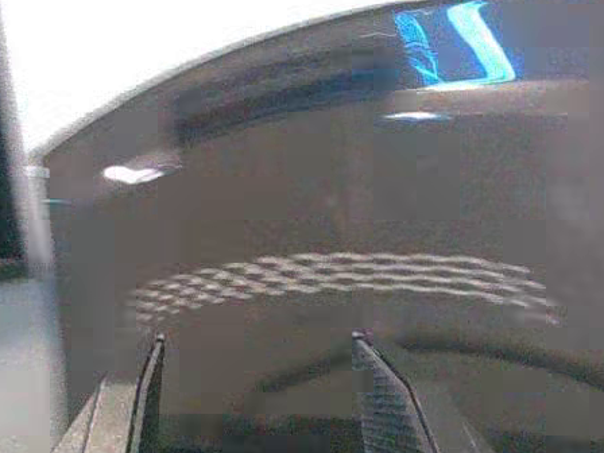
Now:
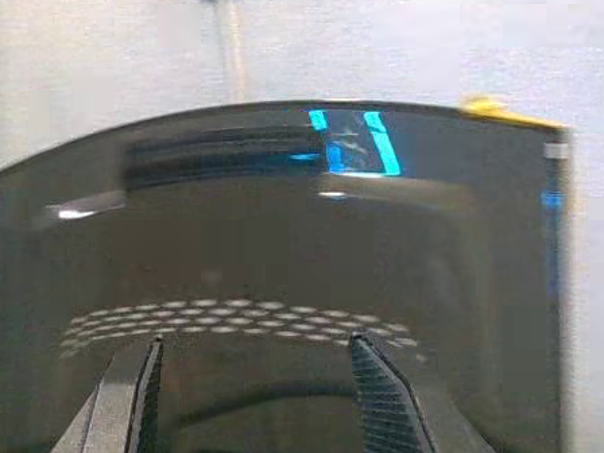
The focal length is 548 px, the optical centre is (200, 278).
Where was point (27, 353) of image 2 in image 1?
[100, 332]
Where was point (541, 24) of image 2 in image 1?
out of view
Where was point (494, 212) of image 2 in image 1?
out of view
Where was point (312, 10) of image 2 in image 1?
out of view
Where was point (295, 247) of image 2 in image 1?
[377, 185]
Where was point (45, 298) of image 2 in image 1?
[111, 273]
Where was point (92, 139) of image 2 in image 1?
[139, 97]
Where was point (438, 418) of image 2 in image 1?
on the gripper
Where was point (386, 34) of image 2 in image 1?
out of view
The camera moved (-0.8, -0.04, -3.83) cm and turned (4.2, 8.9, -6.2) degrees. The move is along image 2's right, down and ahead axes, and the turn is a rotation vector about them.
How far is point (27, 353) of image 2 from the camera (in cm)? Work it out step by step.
Same point in image 1: (100, 332)
Lens distortion: small
Corrected for the turn = (100, 332) rotated by (-4.2, -8.9, 6.2) degrees = (0, 360)
Disparity in x = 0 - 27 = -27 px
Pixels from centre = 0 - 200 = -200 px
Depth = (focal length × move right - pixels from centre × move ahead) / disparity = (548 × (-0.8) - (-200) × (-3.83)) / (-27) = (-438.4 - 766) / (-27) = -1204.4 / (-27) = 44.6 cm
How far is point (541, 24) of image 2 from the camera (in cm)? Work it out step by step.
Same point in image 1: out of view, so can't triangulate
Depth by eye ≈ 45.8 cm
